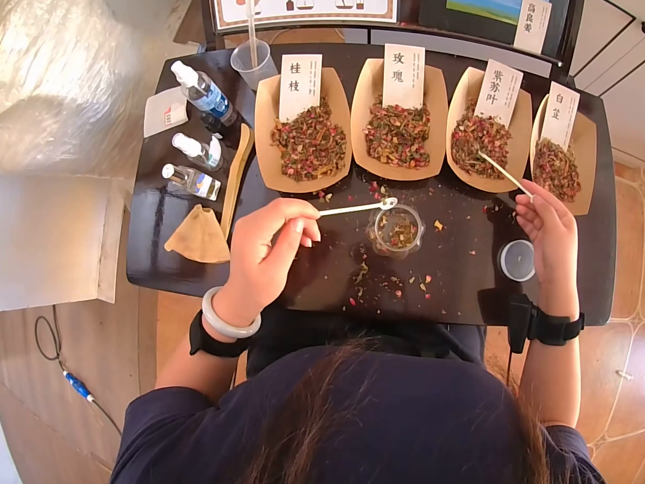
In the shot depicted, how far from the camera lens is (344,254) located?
524 mm

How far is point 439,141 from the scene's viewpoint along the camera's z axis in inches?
14.73

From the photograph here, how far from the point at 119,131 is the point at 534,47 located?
2.611 feet

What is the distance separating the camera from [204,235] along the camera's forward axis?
0.418 meters

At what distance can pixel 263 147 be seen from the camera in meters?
0.403

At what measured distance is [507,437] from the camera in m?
0.167

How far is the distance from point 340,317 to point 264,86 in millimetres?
326

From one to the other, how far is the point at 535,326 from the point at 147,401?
441 mm

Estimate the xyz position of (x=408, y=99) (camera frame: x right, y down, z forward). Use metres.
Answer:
(0.115, -0.194, 0.394)

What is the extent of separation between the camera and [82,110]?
0.437m

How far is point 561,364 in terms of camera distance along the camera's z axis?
0.263 m

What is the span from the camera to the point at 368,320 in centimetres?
40.0

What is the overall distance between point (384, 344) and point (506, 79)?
410 millimetres

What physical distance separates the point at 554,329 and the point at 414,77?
14.38 inches

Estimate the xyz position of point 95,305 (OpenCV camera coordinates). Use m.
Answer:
(-1.042, 0.283, 1.175)

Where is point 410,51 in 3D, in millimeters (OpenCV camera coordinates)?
(118, -262, 370)

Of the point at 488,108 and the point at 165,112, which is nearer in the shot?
the point at 488,108

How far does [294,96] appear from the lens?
1.330 ft

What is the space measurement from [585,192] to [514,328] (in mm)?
233
